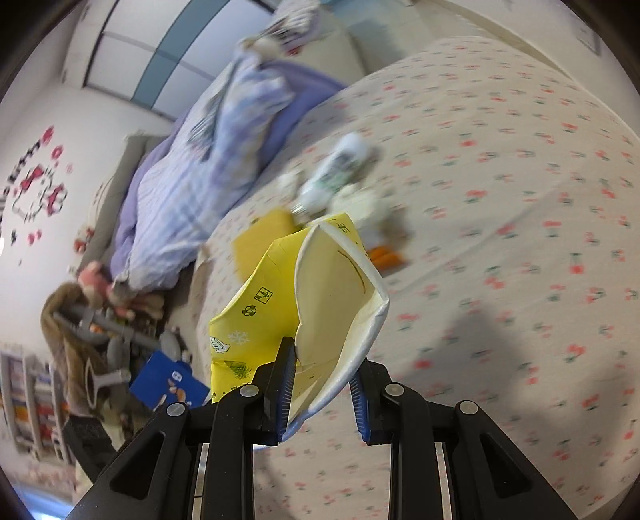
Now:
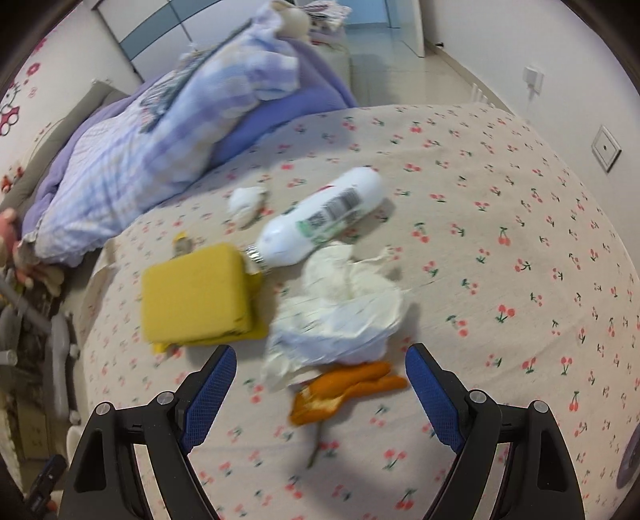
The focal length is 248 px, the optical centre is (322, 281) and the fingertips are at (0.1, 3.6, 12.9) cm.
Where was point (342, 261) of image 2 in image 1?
[347, 194]
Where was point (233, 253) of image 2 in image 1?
[283, 210]
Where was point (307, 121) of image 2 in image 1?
[313, 113]
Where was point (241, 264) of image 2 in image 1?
[289, 215]
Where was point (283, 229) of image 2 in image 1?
[309, 188]
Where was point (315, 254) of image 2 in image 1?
[333, 196]
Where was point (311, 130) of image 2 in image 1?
[318, 119]
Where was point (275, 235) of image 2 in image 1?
[305, 193]
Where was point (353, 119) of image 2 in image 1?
[341, 100]
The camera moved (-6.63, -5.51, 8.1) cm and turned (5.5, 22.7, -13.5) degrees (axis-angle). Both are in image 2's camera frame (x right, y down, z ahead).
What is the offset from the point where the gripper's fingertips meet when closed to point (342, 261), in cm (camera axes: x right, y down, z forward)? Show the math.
Match in image 1: (347, 194)
Lens distortion: small
Without the rotation = (347, 194) rotated by (-5.5, -22.7, 13.5) degrees = (265, 215)
Shift in x = 265 − 342 = -77 px
Pixels from centre = 265 − 322 = -57 px
Depth = (focal length × move right − pixels from centre × move ahead) ÷ shift = (248 × (-6.63) − (-57) × 8.1) ÷ (-77) = (-1644.24 − (-461.7)) ÷ (-77) = -1182.54 ÷ (-77) = 15.4 cm
Right of the camera = (x − centre x) × depth ÷ focal length = (342 − 322) × 15.4 ÷ 248 = 1.2 cm
Down from the camera = (y − centre y) × depth ÷ focal length = (261 − 281) × 15.4 ÷ 248 = -1.2 cm
Offset = (right, down, depth) − fingertips = (1.2, -1.2, 15.4) − (0.1, 3.6, 12.9) = (1.1, -4.8, 2.5) cm
Between the fingers? no
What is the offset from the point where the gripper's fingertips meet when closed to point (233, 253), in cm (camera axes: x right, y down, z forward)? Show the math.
Match in image 1: (283, 210)
Lens distortion: too large to triangulate
Depth by eye ≈ 15.5 cm
Right of the camera ≈ -5.8 cm
Down from the camera ≈ -1.9 cm
Offset = (right, down, depth) − fingertips = (-5.8, -1.9, 15.5) − (0.1, 3.6, 12.9) = (-5.9, -5.5, 2.6) cm
Between the fingers? no
